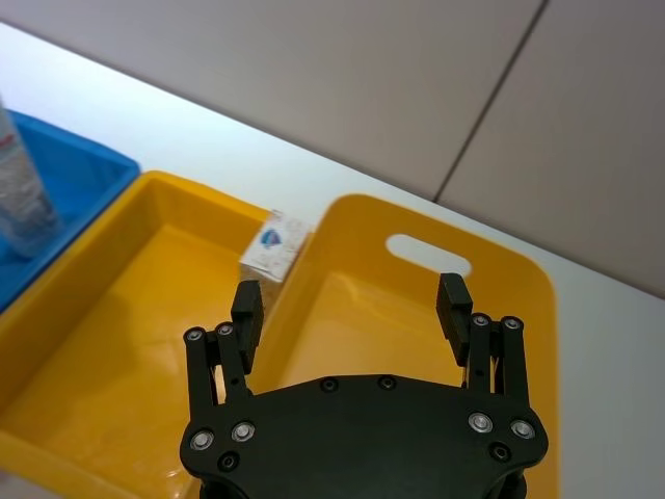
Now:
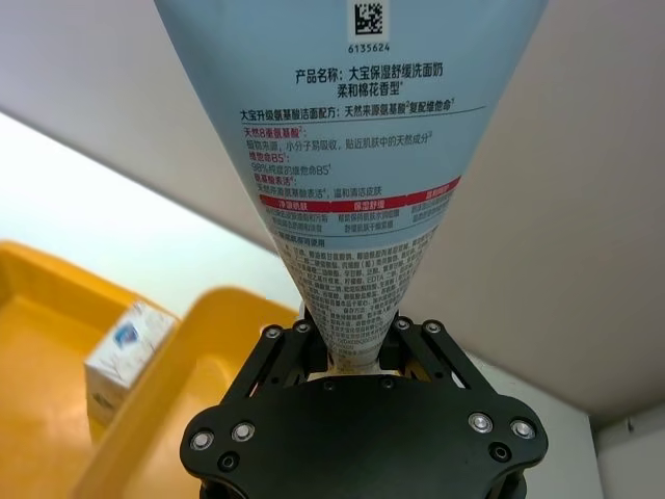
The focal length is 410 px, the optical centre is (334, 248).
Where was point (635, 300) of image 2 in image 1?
out of view
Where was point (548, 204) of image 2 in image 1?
out of view
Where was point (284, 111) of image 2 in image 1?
moved
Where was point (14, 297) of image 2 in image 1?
[163, 226]
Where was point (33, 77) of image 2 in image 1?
[151, 35]
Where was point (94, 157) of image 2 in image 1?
[206, 107]
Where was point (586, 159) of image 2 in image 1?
out of view
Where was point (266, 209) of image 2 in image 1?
moved
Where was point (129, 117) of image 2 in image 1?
[237, 58]
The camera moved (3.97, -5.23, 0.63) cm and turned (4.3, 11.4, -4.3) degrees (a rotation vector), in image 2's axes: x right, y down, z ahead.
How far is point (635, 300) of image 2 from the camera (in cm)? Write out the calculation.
In image 1: out of view, so can't triangulate
Depth ≈ 39.3 cm
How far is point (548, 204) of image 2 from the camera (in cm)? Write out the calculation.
In image 1: out of view, so can't triangulate
Depth ≈ 35.2 cm
